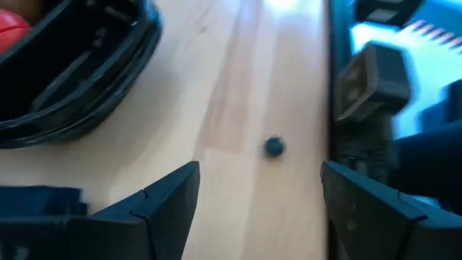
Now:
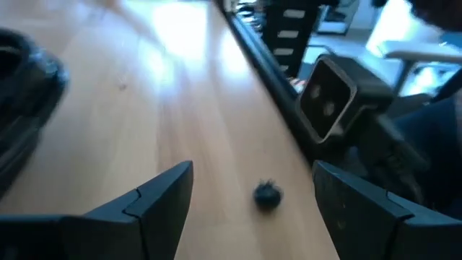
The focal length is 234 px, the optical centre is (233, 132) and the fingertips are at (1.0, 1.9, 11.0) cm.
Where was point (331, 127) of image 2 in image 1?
[346, 111]
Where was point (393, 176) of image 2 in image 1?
[373, 165]
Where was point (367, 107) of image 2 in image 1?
[381, 104]
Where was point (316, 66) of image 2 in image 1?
[362, 50]
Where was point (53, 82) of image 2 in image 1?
[154, 26]
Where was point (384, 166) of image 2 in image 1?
[368, 155]
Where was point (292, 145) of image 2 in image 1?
[320, 112]
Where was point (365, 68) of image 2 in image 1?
[405, 66]
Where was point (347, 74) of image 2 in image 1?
[378, 69]
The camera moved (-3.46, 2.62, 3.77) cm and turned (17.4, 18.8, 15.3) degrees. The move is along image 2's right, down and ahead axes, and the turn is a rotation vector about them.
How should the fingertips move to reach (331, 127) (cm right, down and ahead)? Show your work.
In image 1: (346, 111)
Lens distortion: small
Without the rotation = (346, 111) rotated by (-17.4, -18.8, -15.3) degrees = (263, 164)
Disparity in x = 263 - 331 = -68 px
Pixels from centre = 263 - 233 = 30 px
Depth = (focal length × move right - pixels from centre × move ahead) / disparity = (234 × (-3.46) - 30 × 3.77) / (-68) = (-809.64 - 113.1) / (-68) = -922.74 / (-68) = 13.6 cm
Right of the camera = (x - centre x) × depth / focal length = (331 - 233) × 13.6 / 234 = 5.7 cm
Down from the camera = (y - centre y) × depth / focal length = (127 - 132) × 13.6 / 234 = -0.3 cm
Offset = (right, down, depth) - fingertips = (5.7, -0.3, 13.6) - (1.0, 1.9, 11.0) = (4.7, -2.2, 2.6) cm
Between the fingers? no
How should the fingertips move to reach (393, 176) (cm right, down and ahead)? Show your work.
In image 1: (373, 165)
Lens distortion: small
Without the rotation = (373, 165) rotated by (-17.4, -18.8, -15.3) degrees = (301, 206)
Disparity in x = 301 - 393 = -92 px
Pixels from centre = 301 - 233 = 68 px
Depth = (focal length × move right - pixels from centre × move ahead) / disparity = (234 × (-3.46) - 68 × 3.77) / (-92) = (-809.64 - 256.36) / (-92) = -1066 / (-92) = 11.6 cm
Right of the camera ≈ 8.1 cm
Down from the camera ≈ 2.2 cm
Offset = (right, down, depth) - fingertips = (8.1, 2.2, 11.6) - (1.0, 1.9, 11.0) = (7.1, 0.3, 0.6) cm
Between the fingers? no
